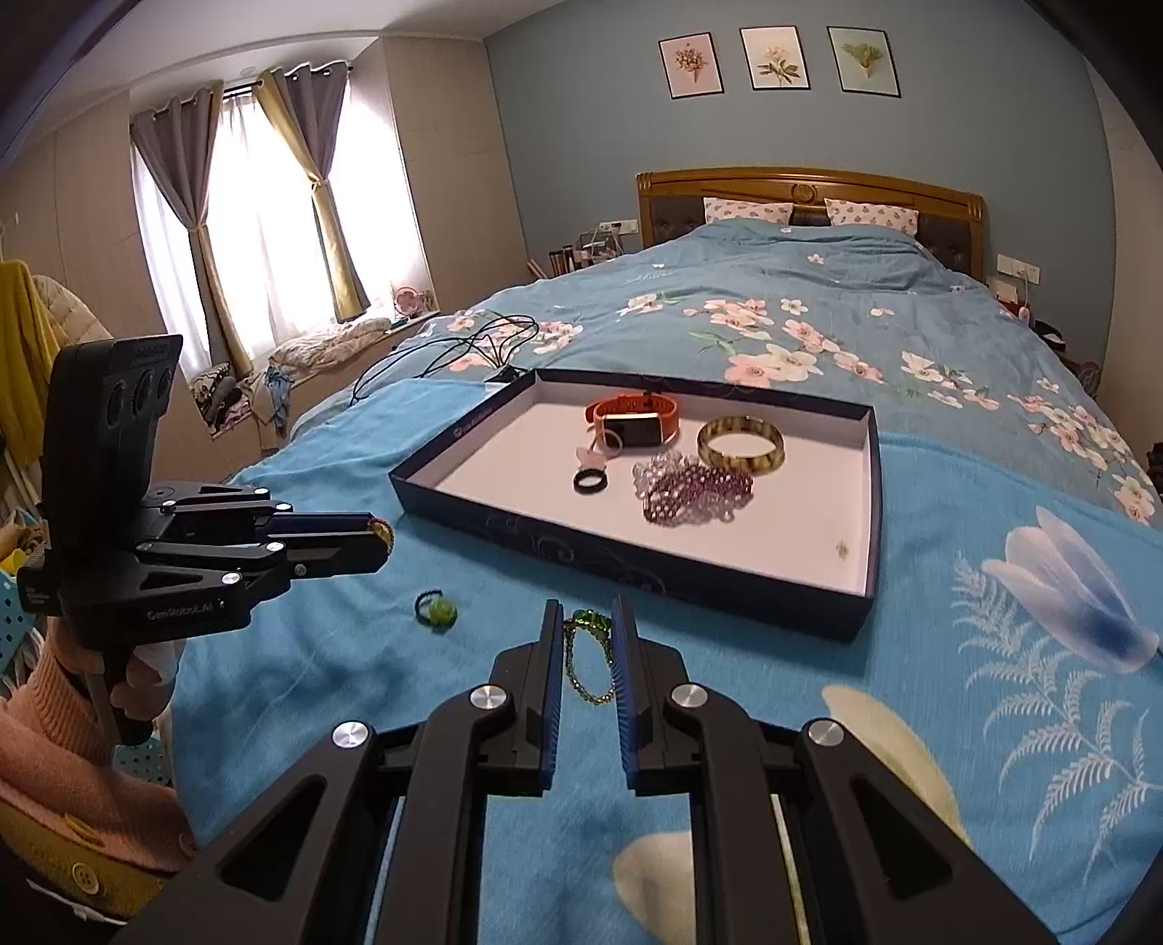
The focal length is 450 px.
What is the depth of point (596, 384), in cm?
38.4
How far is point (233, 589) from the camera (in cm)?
11.5
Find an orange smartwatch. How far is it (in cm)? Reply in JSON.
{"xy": [627, 421], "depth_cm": 31.3}
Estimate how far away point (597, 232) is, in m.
2.349
